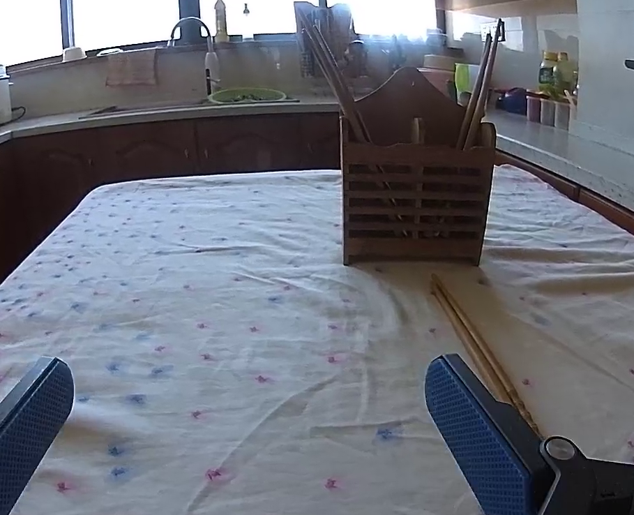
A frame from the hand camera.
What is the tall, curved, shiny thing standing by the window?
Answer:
It is a kitchen faucet.
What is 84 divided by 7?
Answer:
12
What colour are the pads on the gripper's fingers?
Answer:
The gripper's finger pads are blue.
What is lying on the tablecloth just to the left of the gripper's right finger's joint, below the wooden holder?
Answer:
A pair of chopsticks
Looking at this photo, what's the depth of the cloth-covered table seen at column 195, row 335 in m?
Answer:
About 0.31 m
